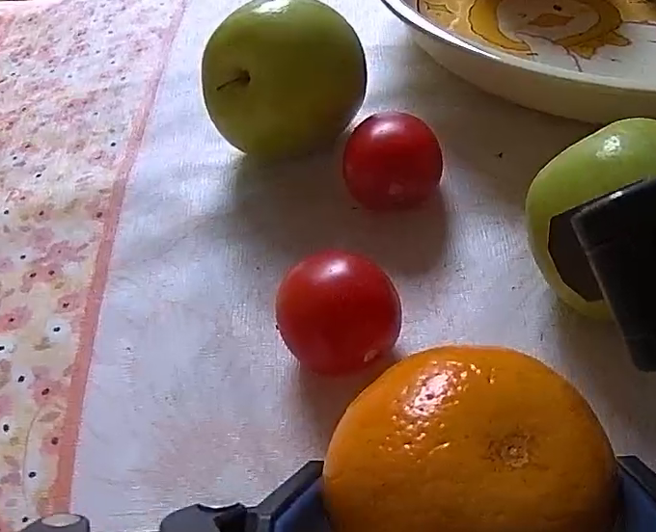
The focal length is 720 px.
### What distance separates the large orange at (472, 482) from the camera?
Approximately 11.0 centimeters.

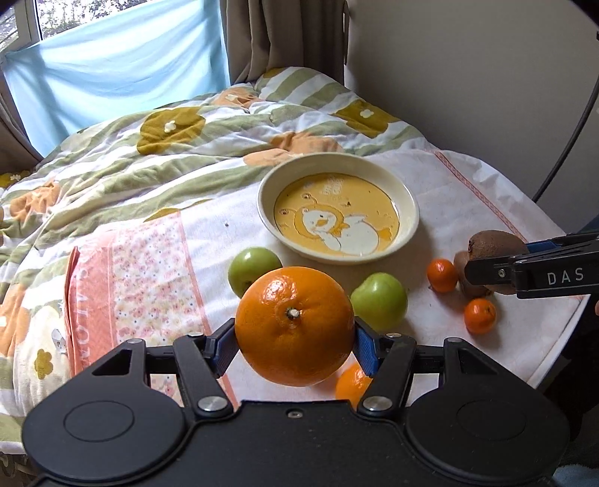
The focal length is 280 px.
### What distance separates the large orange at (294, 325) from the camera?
Approximately 11.4 centimeters.

